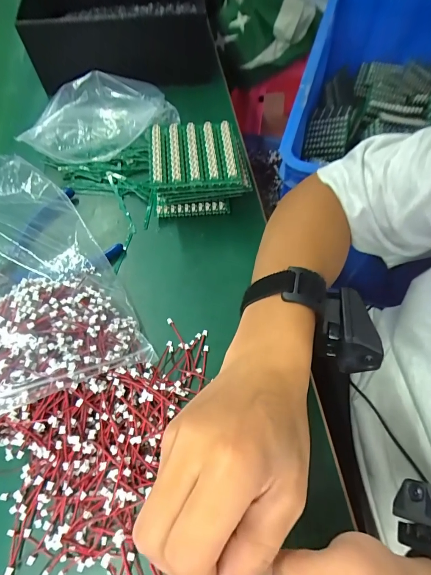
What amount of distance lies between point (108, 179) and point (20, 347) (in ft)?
0.729

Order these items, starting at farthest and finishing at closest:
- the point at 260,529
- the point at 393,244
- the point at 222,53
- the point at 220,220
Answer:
the point at 222,53, the point at 220,220, the point at 393,244, the point at 260,529

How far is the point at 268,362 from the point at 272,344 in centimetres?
1.3

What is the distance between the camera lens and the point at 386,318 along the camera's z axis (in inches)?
17.91

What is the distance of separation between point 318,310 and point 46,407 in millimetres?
209

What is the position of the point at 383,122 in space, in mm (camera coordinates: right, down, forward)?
(342, -335, 670)

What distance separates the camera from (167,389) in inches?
10.70

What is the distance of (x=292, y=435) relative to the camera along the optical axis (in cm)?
16.9

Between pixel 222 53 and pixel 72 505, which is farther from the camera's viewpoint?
pixel 222 53

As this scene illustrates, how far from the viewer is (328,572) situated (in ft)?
0.496

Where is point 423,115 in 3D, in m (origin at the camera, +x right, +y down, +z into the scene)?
(0.436, -0.361, 0.692)

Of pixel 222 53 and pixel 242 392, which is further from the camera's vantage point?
pixel 222 53

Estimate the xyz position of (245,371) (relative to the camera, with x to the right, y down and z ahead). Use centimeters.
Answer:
(1.8, 5.1, 19.7)

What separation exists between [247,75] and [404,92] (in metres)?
0.561

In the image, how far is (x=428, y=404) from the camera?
12.98 inches

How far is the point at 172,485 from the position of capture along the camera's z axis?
0.144 metres

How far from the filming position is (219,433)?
0.490 feet

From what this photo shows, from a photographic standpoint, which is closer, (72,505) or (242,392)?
(242,392)

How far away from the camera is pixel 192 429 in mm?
155

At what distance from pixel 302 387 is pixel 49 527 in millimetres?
206

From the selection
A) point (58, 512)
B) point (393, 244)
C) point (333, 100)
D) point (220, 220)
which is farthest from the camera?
point (333, 100)

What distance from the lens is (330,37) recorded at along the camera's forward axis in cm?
64.6

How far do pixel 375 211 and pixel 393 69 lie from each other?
0.760 metres
